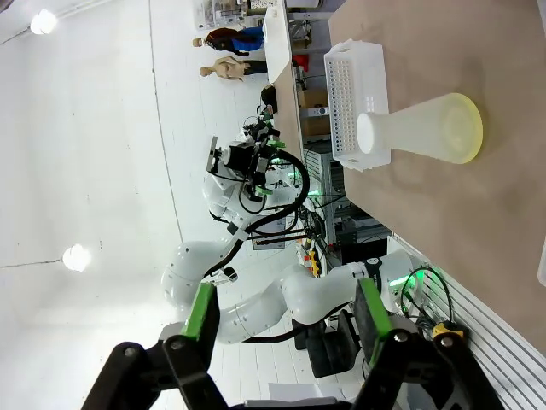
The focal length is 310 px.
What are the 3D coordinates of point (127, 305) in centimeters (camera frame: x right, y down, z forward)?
(-207.6, 136.4, 390.8)

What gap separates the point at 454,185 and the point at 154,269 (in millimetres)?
4687

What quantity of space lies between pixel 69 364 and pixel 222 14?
4.78 m

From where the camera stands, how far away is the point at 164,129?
3.93m

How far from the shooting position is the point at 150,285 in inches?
171.77

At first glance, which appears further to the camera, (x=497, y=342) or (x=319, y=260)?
(x=319, y=260)

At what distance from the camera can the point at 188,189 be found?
4.27 m

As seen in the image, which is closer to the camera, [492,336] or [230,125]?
[492,336]

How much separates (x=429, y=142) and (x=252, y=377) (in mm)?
2849

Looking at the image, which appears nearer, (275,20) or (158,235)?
(275,20)

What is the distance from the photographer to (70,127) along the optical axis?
11.895 ft

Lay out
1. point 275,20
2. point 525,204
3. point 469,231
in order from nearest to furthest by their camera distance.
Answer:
point 525,204 < point 469,231 < point 275,20

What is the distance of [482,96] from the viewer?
331 millimetres

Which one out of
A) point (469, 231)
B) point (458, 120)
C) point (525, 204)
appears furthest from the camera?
point (469, 231)

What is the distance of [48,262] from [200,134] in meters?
3.29

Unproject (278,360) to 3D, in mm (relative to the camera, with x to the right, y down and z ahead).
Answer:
(44, 1490, 2812)

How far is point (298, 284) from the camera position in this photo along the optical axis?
825 millimetres

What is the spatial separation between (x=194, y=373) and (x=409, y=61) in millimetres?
587

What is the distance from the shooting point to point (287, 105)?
183.1cm

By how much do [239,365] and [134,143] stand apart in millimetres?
3118

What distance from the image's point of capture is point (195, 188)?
14.063ft

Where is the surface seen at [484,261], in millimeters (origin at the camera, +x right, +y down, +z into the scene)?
(309, 78, 378)

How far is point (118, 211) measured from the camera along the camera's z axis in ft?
13.57
